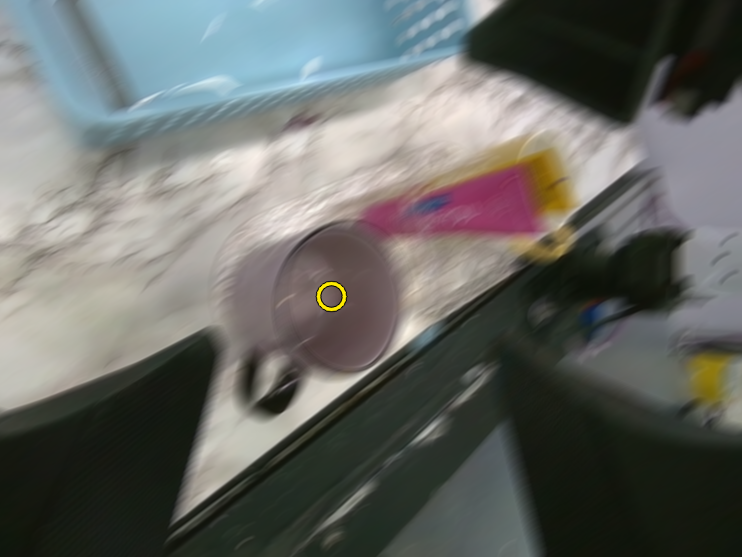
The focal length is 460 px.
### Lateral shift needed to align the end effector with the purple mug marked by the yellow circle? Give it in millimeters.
left by 26

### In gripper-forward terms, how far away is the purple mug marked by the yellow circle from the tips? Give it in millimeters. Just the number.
131

